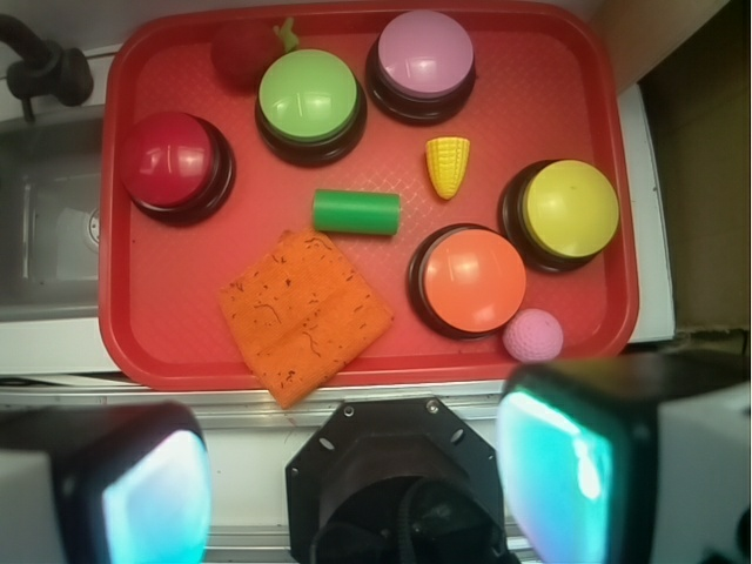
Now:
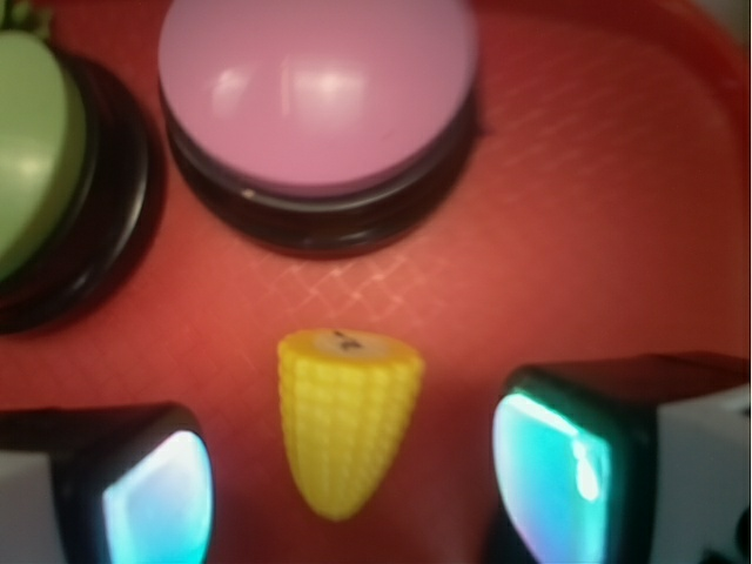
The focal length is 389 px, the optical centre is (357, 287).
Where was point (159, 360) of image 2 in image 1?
[375, 166]
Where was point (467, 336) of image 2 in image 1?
[480, 147]
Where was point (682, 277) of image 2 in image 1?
[556, 120]
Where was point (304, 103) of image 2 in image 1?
[425, 71]
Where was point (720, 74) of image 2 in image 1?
[568, 40]
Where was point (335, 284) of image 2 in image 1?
[432, 135]
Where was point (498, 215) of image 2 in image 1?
[485, 105]
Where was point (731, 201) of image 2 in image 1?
[576, 90]
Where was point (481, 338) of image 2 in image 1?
[485, 147]
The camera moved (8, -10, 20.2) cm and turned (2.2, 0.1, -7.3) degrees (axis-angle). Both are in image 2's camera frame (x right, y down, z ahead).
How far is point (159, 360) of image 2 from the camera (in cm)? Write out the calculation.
Match in image 1: (375, 166)
Lens distortion: small
Corrected for the turn = (375, 166) rotated by (-2.2, -0.1, 7.3) degrees = (388, 185)
Disparity in x = 388 - 159 = 229 px
Pixels from centre = 388 - 357 = 31 px
Depth = (focal length · move right - pixels from centre · move ahead) / disparity = (389 · 8 - 31 · 20.2) / 229 = (3112 - 626.2) / 229 = 2485.8 / 229 = 10.9 cm
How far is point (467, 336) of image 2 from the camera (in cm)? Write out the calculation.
Match in image 1: (480, 147)
Lens distortion: small
Corrected for the turn = (480, 147) rotated by (-2.2, -0.1, 7.3) degrees = (493, 180)
Disparity in y = 180 - 336 = -156 px
Pixels from centre = 180 - 287 = -107 px
Depth = (focal length · move down - pixels from centre · move ahead) / disparity = (389 · (-10) - (-107) · 20.2) / (-156) = (-3890 - (-2161.4)) / (-156) = -1728.6 / (-156) = 11.1 cm
